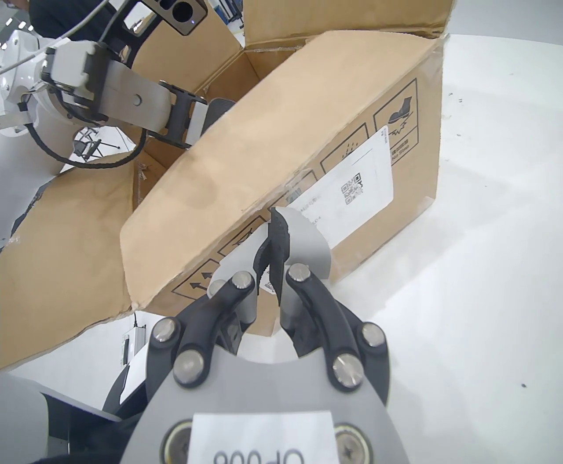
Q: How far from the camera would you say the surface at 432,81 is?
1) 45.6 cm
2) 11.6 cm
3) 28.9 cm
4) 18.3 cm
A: 2
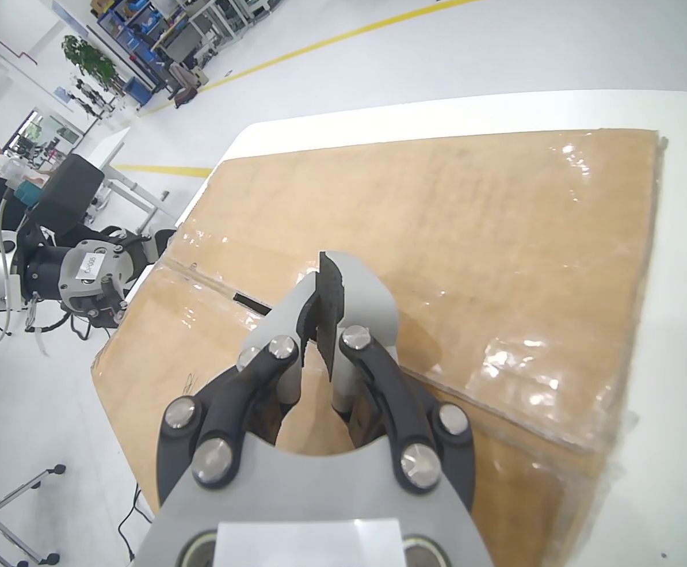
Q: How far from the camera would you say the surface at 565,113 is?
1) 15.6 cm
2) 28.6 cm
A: 2
